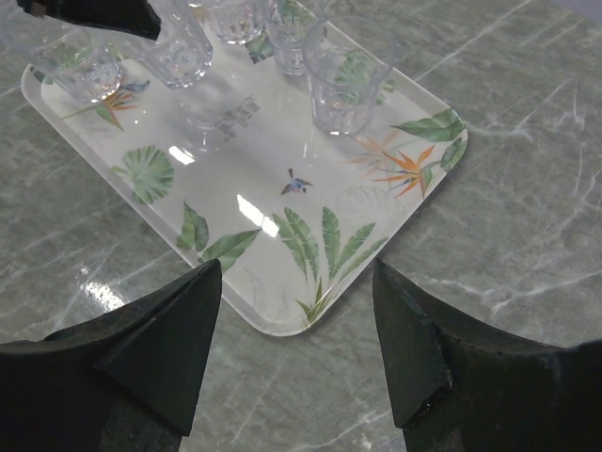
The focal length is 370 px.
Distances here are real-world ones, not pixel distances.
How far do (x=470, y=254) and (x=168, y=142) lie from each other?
339 millimetres

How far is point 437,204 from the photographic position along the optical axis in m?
0.383

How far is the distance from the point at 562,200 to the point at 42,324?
53.7 cm

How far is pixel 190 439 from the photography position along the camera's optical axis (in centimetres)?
32.2

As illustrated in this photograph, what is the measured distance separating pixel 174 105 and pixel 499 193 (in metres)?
0.368

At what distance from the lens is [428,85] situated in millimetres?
429

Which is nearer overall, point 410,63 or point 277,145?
point 277,145

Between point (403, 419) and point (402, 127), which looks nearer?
point (403, 419)

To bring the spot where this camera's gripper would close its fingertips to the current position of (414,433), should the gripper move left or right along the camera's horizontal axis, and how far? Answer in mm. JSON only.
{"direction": "right", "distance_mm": 32}

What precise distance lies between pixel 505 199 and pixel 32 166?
51.6 centimetres

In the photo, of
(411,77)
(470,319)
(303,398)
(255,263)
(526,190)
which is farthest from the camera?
(411,77)

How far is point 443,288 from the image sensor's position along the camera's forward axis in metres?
0.357

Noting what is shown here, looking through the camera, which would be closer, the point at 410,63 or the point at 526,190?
the point at 526,190

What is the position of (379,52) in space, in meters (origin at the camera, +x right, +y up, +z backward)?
(0.086, 0.207, -0.443)

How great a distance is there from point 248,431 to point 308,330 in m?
0.101

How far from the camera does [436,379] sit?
7.2cm

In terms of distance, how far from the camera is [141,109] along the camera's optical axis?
16.51 inches

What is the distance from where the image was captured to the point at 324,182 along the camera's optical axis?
15.23 inches

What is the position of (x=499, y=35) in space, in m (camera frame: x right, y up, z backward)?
(0.236, 0.231, -0.450)

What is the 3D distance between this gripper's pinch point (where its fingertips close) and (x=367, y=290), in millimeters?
222

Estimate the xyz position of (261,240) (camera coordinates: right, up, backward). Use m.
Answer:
(-0.046, -0.016, -0.369)

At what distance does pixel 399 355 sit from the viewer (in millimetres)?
102

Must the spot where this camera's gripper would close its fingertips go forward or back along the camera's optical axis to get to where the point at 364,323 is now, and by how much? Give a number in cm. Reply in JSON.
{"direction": "forward", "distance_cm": 19.9}

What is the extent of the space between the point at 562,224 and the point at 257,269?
31.3cm

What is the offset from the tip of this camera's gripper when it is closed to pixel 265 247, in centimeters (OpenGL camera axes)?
(-3.7, -0.4, -21.8)

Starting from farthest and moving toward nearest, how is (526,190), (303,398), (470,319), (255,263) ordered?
(526,190) → (255,263) → (303,398) → (470,319)

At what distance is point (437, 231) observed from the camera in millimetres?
375
